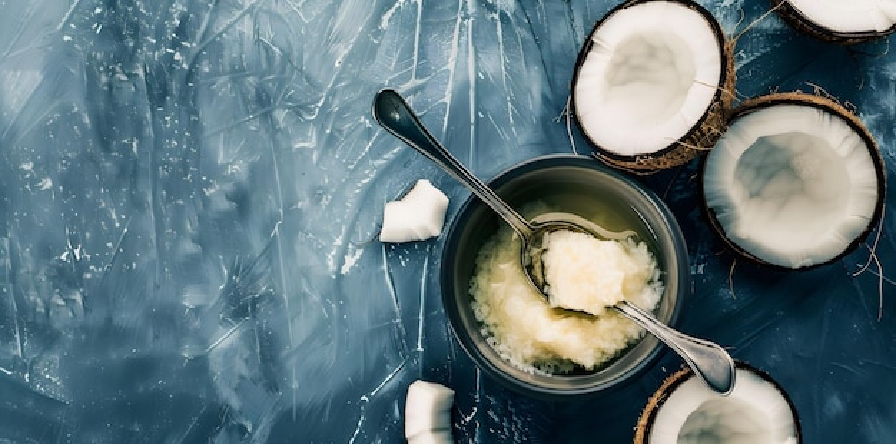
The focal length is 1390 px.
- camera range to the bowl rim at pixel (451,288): 79 centimetres.
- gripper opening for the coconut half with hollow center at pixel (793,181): 10 centimetres.
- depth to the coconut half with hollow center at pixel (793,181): 81 centimetres.
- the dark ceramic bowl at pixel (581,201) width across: 14 centimetres.
